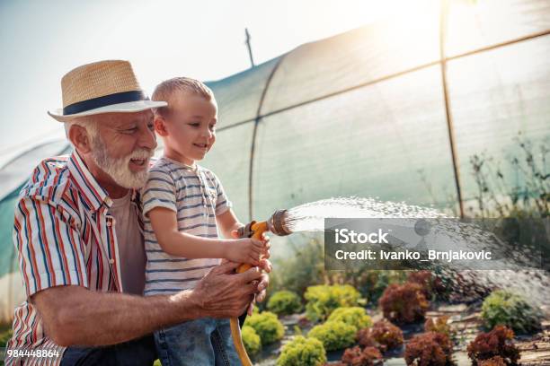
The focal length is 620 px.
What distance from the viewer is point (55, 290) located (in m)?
2.38

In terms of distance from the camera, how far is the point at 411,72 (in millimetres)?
5332

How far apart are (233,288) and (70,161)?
95 centimetres

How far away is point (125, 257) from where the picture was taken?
2773 millimetres

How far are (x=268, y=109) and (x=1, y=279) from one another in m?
3.52

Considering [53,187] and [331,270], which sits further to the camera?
[331,270]

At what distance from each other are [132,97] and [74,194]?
19.0 inches

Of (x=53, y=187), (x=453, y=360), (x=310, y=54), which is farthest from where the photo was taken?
(x=310, y=54)

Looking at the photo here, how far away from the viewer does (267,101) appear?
6.19 meters

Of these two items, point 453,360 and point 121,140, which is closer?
point 121,140

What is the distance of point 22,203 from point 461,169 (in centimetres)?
379

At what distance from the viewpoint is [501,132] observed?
5090 mm

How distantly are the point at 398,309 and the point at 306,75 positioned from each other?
7.64ft

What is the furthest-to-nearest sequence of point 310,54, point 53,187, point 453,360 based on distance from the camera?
point 310,54 > point 453,360 > point 53,187

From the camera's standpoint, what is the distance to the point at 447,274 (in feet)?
17.5

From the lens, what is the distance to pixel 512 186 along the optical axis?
518 centimetres

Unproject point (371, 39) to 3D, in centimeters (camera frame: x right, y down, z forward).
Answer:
(85, -127, 552)

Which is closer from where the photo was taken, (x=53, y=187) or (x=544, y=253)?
(x=53, y=187)

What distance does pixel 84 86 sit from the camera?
2670 mm

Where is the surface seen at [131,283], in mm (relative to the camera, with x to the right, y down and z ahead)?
(-643, 450, 2799)

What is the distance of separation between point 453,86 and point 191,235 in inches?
132

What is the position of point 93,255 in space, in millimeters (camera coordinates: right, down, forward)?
(-759, 303, 2615)

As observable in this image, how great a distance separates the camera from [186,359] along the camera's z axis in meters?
2.53
